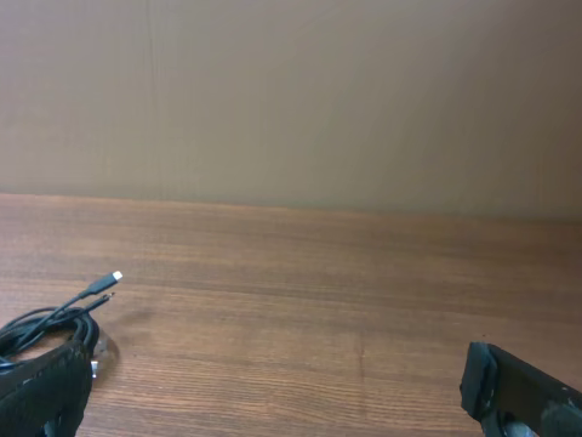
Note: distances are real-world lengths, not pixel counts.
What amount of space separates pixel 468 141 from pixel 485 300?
0.270 metres

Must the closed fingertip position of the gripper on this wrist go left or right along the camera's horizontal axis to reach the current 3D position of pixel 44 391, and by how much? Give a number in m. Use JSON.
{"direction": "left", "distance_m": 0.046}

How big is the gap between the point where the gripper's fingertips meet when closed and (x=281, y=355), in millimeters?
267

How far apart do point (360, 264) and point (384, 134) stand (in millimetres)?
219

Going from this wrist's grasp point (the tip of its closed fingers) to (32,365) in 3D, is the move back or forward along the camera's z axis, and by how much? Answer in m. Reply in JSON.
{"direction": "back", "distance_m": 0.020}

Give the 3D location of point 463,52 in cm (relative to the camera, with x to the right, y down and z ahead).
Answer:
(24.0, -23.0, 54.6)

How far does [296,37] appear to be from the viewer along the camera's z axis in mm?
544

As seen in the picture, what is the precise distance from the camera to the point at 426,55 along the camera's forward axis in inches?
21.62

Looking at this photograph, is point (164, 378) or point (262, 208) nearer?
point (164, 378)

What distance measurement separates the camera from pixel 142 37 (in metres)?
0.550

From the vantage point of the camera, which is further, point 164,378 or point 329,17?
point 329,17

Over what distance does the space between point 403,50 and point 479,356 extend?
1.767ft

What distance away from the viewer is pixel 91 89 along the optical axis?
0.582 metres

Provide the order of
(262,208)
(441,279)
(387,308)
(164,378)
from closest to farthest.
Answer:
1. (164,378)
2. (387,308)
3. (441,279)
4. (262,208)

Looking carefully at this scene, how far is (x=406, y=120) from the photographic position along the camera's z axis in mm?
588

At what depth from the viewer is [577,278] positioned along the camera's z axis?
0.481m

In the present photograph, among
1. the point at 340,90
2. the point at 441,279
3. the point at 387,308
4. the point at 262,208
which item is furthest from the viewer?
the point at 262,208

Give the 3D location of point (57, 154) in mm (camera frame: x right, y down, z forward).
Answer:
(-379, -103, 627)

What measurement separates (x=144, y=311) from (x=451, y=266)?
0.364 metres

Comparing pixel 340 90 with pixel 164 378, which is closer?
pixel 164 378

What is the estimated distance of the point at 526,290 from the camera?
0.452 metres

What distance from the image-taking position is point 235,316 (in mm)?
390

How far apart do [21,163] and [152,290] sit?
40.2 centimetres

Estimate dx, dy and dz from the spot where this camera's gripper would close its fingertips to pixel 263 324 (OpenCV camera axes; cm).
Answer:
(-2.4, 6.8, 28.6)

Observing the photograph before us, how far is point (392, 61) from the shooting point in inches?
21.79

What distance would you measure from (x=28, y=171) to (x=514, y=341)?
728mm

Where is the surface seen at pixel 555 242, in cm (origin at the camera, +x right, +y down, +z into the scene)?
(38.0, 3.4, 56.7)
